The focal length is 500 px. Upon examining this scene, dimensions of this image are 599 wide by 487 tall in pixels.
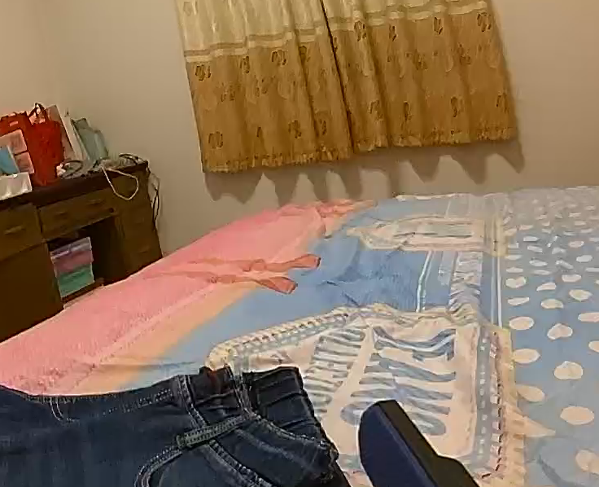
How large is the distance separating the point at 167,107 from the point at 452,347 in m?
2.27

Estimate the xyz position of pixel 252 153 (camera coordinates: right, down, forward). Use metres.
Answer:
(-0.210, -0.419, 2.313)

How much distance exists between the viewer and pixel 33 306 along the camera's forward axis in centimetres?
174.9

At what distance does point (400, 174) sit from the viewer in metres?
2.20

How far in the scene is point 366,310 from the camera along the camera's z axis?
626 mm

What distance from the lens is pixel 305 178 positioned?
2.34 m

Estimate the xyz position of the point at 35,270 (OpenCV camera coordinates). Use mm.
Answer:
(-1025, 104, 1761)

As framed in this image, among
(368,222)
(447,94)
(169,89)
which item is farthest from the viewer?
(169,89)

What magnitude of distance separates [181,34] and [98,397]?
2.21m

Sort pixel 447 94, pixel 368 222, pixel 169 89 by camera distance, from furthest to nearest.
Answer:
1. pixel 169 89
2. pixel 447 94
3. pixel 368 222

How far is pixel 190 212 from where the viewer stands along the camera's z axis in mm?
2561

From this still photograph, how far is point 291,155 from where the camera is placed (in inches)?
88.91

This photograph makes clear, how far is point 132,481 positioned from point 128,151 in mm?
2487

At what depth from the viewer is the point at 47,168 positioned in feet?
7.30

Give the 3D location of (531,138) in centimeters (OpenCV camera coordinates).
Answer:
(102.5, -44.6, 197.2)

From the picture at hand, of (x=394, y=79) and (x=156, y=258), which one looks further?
(x=156, y=258)

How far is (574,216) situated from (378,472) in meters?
1.05

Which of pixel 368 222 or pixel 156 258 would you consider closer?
pixel 368 222

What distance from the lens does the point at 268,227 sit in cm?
121.2

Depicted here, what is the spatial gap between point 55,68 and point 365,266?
8.416 ft

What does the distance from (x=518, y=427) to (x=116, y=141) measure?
2.61 meters

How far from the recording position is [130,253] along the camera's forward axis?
235.2 centimetres
